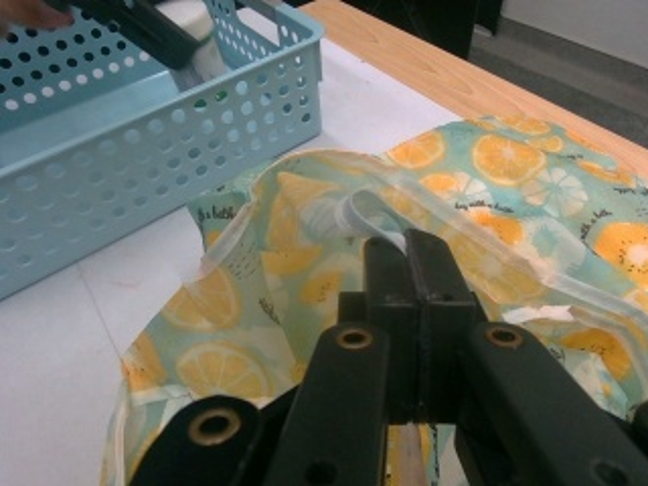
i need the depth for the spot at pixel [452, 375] 3.1 inches
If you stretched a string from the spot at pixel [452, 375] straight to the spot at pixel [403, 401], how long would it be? 0.4 inches
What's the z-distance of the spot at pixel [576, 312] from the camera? 7.2 inches
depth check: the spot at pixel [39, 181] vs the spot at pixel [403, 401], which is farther The spot at pixel [39, 181]
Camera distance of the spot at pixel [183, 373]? 8.6 inches
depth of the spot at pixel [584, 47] 57.7 inches
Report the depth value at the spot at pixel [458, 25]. 49.3 inches
